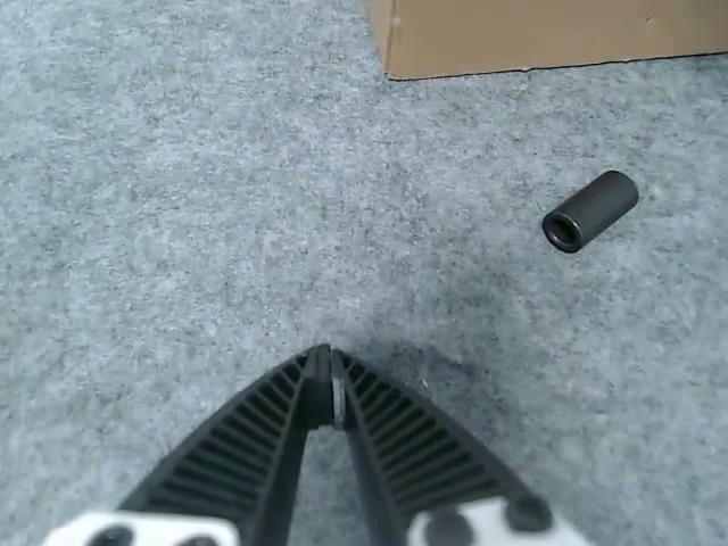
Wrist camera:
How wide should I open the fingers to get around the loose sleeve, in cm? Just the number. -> 1.7
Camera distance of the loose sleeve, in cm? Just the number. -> 19.1
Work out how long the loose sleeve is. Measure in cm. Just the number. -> 3.8
